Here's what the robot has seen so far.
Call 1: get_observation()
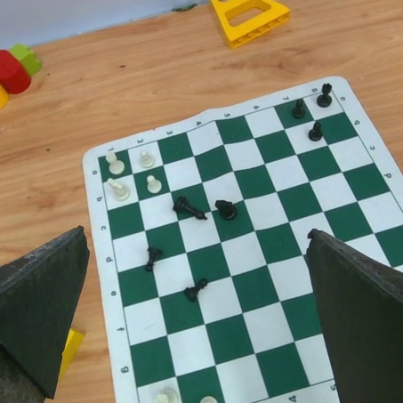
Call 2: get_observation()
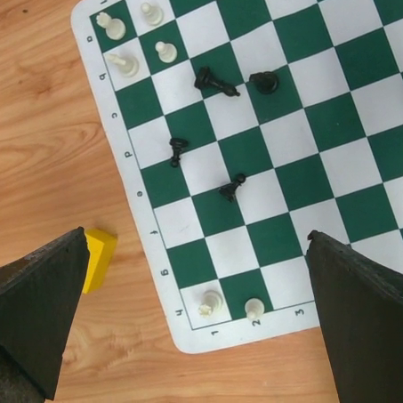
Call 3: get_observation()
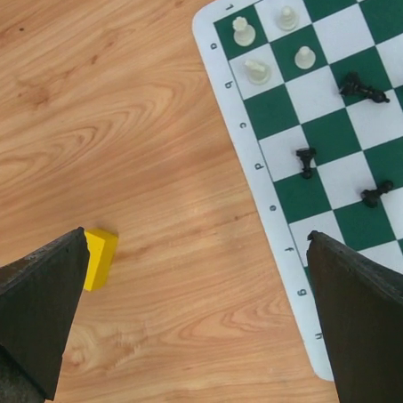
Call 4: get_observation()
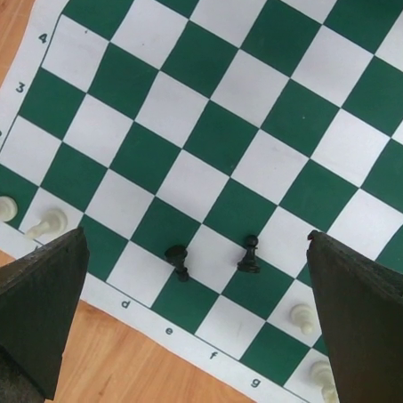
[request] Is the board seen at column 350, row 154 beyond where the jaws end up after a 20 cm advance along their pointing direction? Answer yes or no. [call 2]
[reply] No
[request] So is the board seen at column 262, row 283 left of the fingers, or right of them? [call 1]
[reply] Right
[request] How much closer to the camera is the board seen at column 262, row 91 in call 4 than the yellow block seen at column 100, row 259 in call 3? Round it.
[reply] 10 cm
